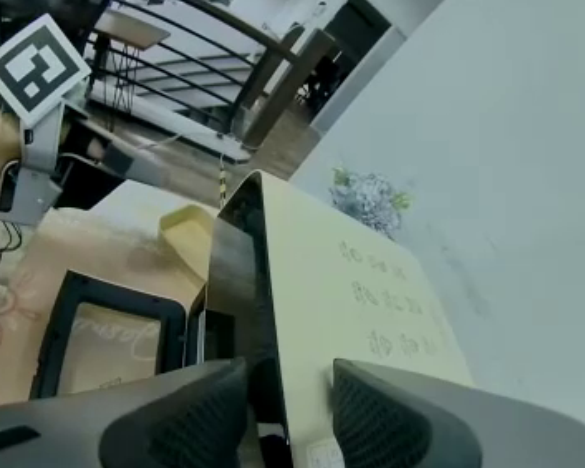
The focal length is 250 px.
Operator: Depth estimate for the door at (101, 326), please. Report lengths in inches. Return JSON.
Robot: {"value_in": 10.8}
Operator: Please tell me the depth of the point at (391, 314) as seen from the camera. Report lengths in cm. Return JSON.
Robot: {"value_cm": 15.7}
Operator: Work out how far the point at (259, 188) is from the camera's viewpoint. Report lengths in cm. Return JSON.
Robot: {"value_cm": 17.7}
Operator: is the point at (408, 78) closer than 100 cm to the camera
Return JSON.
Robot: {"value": true}
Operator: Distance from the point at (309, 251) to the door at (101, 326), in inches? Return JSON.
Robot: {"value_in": 12.2}
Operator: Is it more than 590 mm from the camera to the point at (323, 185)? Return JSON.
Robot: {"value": true}
